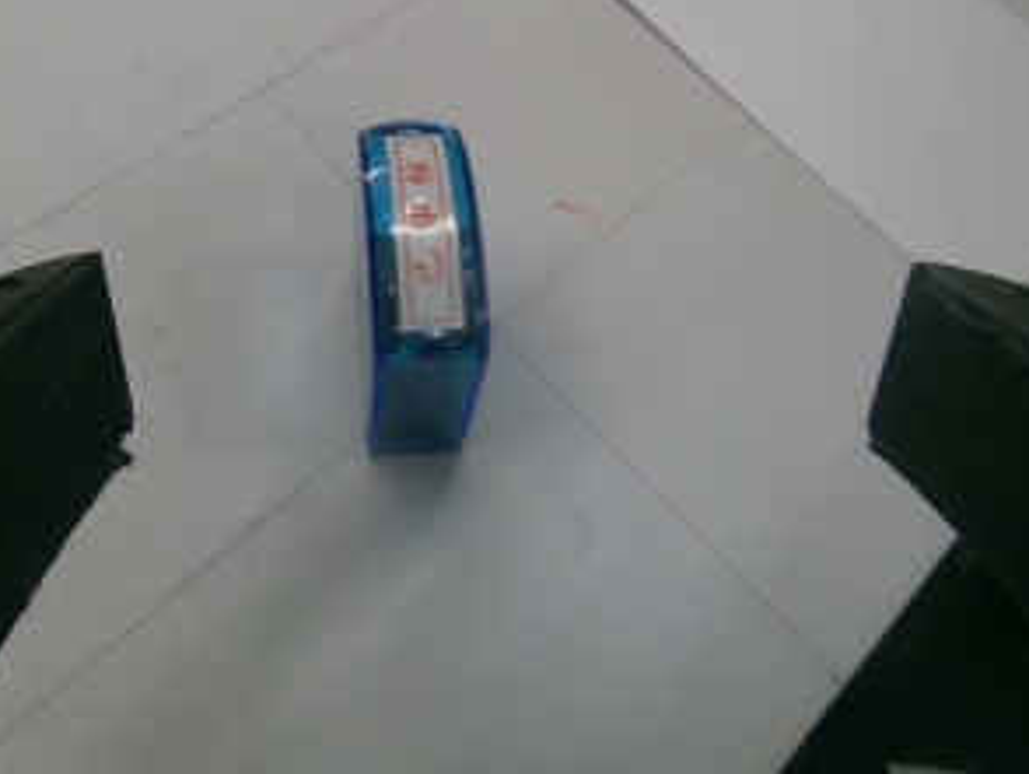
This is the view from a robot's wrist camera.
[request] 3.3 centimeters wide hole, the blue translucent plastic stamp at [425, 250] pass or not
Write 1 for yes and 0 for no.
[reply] 1
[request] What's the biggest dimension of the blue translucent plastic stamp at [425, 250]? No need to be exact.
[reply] 7 centimeters
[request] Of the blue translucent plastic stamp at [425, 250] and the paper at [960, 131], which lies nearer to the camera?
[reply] the blue translucent plastic stamp
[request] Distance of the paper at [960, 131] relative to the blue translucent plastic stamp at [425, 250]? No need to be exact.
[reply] 19 centimeters
